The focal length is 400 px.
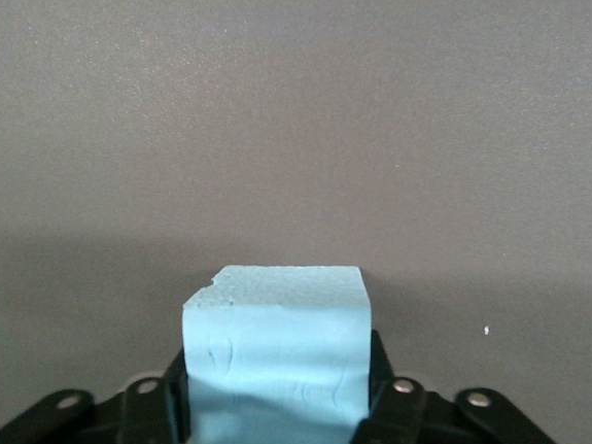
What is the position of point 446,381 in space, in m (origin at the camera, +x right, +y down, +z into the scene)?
(0.069, 0.073, 0.181)

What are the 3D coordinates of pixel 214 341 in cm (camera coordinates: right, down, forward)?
(-2.6, 3.8, 12.7)

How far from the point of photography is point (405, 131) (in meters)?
0.171

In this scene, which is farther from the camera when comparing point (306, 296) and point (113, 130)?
point (113, 130)

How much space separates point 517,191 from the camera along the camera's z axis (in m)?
0.170

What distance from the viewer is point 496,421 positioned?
0.097 m

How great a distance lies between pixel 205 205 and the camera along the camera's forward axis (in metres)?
0.180

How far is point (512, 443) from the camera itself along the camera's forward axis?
89 mm

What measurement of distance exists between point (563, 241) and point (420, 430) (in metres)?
0.122

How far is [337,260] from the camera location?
7.03 inches

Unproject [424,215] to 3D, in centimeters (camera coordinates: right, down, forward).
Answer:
(5.7, -0.3, 17.4)

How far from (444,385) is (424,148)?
10.8 cm

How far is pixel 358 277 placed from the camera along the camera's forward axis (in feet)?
0.534

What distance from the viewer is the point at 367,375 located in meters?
0.125

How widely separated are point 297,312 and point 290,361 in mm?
16

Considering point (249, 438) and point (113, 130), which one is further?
point (113, 130)

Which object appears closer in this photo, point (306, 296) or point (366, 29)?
point (306, 296)

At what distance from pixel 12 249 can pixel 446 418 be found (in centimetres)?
19.5

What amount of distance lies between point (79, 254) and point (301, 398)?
0.125 metres

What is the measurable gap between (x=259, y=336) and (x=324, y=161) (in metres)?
0.082

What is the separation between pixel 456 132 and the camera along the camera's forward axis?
16.9 centimetres
